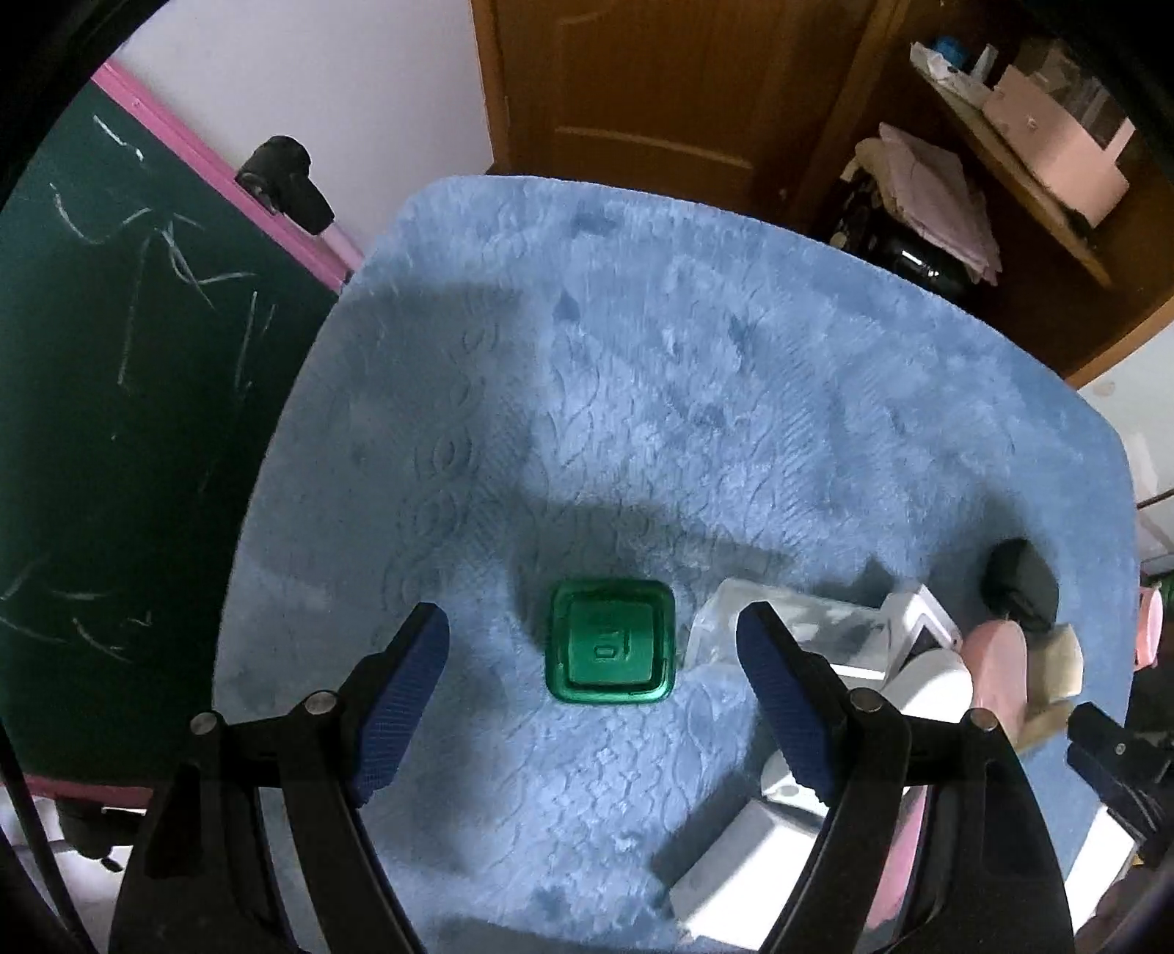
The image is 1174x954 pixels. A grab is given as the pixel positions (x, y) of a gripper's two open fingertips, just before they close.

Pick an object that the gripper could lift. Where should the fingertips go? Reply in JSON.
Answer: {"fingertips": [[520, 636], [691, 635]]}

